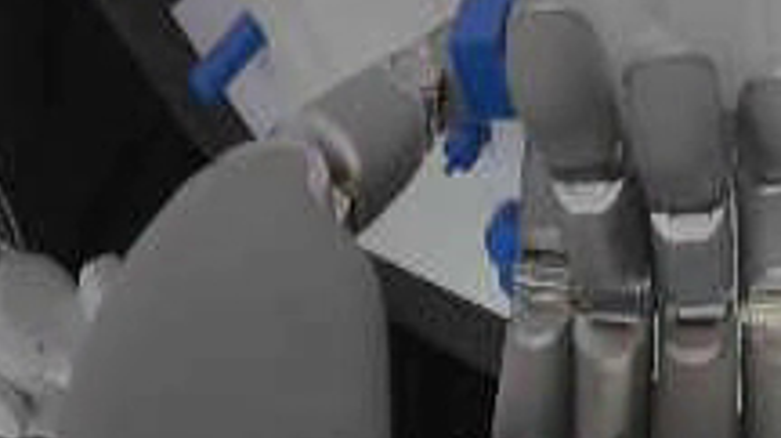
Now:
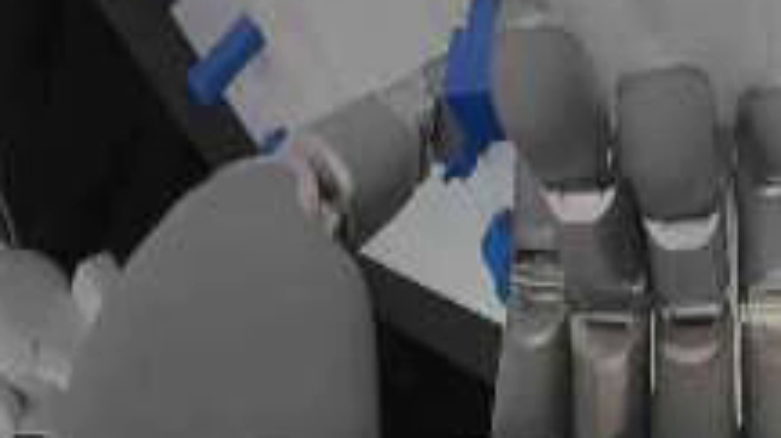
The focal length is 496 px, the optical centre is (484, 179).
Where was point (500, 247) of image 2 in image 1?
[505, 241]
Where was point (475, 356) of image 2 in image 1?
[477, 351]
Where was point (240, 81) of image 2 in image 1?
[242, 80]
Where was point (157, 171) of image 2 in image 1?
[160, 172]
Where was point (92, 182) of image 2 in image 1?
[95, 184]
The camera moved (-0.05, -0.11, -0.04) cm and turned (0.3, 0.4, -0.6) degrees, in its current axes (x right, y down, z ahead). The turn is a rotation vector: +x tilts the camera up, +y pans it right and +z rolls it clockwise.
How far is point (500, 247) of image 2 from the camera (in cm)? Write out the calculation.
Same point in image 1: (505, 241)
Lens distortion: too large to triangulate
Depth by eye ≈ 20.4 cm
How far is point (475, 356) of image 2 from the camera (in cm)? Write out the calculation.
Same point in image 1: (477, 351)
Lens distortion: too large to triangulate
Depth by eye ≈ 41.1 cm
